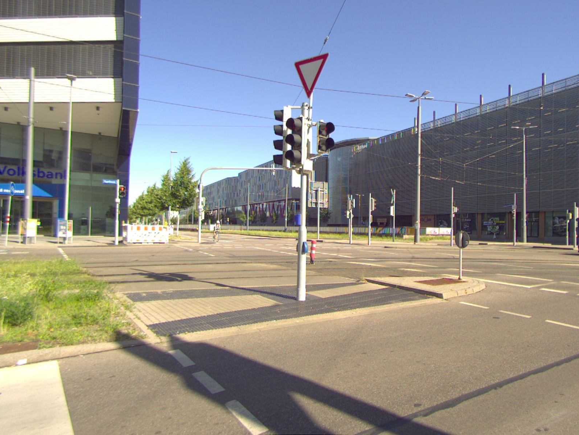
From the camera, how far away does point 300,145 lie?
6596 mm

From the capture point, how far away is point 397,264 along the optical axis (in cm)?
1219

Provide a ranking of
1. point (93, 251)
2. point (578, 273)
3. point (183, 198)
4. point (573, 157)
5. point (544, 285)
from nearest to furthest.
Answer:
point (544, 285) < point (578, 273) < point (93, 251) < point (183, 198) < point (573, 157)

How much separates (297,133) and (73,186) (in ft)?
113

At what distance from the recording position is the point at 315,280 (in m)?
8.34

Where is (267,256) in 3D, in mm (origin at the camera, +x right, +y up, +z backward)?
(-876, -1496, -14427)

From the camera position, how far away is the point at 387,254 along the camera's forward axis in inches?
636

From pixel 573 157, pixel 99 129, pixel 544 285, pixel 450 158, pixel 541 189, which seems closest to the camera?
pixel 544 285

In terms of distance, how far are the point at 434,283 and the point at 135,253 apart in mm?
12367

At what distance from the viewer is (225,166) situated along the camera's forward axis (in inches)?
1039

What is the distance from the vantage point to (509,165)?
58.1 m

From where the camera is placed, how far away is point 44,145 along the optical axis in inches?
1169

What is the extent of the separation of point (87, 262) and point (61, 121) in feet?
70.2

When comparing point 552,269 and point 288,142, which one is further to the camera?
point 552,269

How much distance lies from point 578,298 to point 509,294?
50.2 inches

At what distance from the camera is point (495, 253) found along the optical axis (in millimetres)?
17452

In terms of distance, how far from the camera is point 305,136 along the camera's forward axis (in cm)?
685

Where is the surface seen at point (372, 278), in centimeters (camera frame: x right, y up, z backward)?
(196, -139, -832)

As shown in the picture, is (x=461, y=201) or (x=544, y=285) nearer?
(x=544, y=285)

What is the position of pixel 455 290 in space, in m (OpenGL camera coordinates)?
(3.43, -1.44, -7.18)

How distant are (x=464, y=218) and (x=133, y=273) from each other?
6817 centimetres

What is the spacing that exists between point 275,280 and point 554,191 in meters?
59.4

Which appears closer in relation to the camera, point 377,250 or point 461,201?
point 377,250
